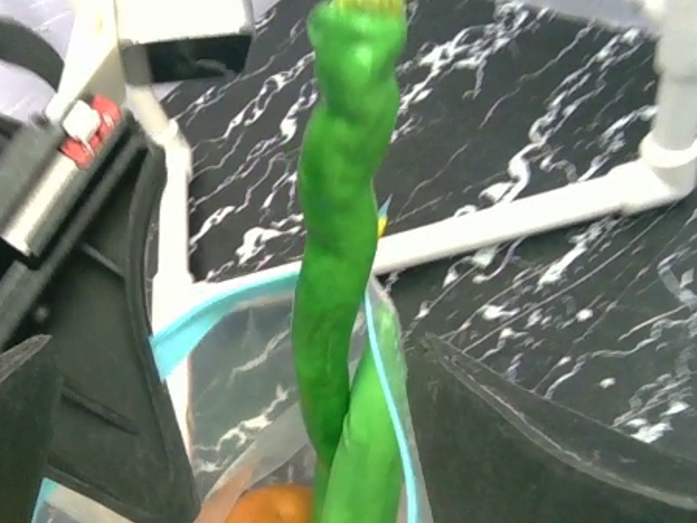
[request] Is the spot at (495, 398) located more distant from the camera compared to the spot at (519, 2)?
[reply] Nope.
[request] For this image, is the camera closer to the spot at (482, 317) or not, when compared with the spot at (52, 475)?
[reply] Nope.
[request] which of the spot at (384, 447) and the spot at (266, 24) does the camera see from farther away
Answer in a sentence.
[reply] I'd go with the spot at (266, 24).
